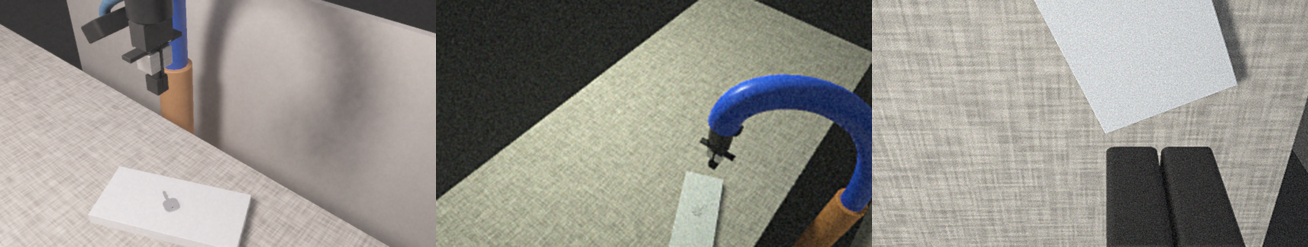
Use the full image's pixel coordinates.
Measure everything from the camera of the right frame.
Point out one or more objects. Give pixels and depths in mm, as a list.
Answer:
- box (1132, 25): 297 mm

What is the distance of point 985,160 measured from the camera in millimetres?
394

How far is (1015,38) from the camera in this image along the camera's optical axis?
0.327 metres

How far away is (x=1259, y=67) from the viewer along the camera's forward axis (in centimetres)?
33.9

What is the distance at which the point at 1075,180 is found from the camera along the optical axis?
407 millimetres

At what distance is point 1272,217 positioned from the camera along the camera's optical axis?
1321mm

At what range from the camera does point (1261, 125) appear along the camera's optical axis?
37.1cm

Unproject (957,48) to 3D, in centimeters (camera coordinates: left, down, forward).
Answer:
(10.4, -5.9, 33.1)

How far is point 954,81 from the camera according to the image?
1.141ft

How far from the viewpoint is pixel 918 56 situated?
1.101ft
